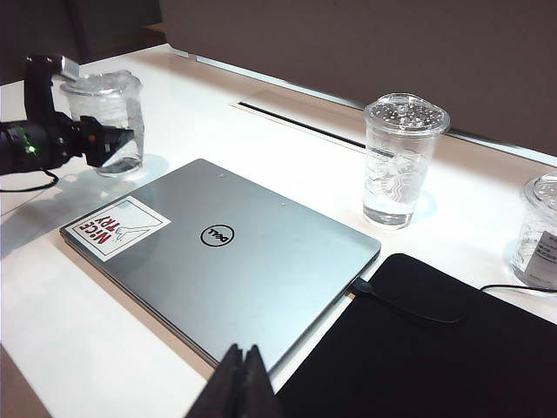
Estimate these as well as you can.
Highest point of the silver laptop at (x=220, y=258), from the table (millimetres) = 20
